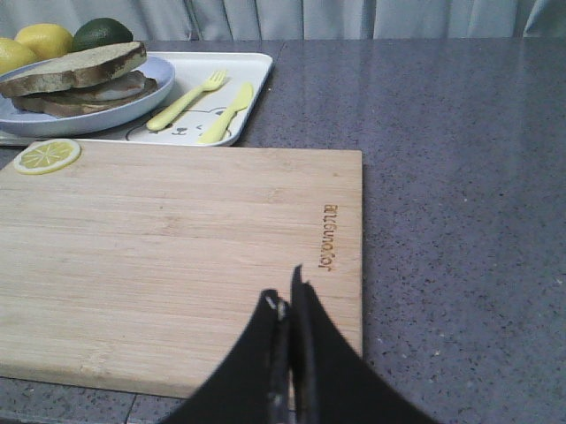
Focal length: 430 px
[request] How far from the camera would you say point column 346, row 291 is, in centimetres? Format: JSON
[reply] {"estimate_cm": 27.1}
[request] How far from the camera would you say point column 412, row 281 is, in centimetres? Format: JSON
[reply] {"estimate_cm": 29.6}
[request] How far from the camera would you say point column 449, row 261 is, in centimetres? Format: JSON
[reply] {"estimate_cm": 30.9}
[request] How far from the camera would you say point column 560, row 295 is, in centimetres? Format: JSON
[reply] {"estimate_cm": 28.1}
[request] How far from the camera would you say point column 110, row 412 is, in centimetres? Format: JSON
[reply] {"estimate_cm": 23.6}
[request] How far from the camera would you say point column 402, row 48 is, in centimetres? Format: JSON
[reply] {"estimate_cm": 66.2}
